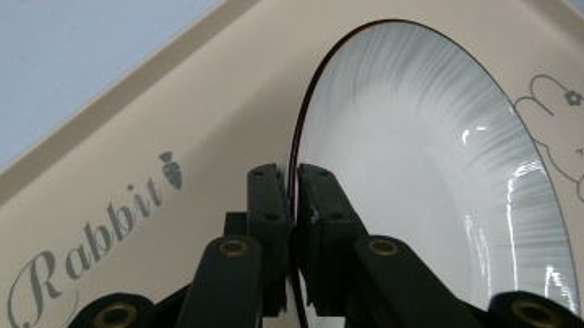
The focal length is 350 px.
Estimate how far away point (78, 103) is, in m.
0.176
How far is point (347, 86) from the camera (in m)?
0.165
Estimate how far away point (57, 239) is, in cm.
15.7
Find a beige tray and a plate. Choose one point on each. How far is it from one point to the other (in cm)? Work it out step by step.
Beige tray: at (205, 101), depth ≈ 18.4 cm
Plate: at (411, 125), depth ≈ 17.8 cm
Offset in the image plane ≈ 10.6 cm
Depth offset = 18.4 - 17.8 = 0.6 cm
Straight-line distance = √(offset in the image plane² + depth offset²) = √(10.6² + 0.6²) = 10.6 cm
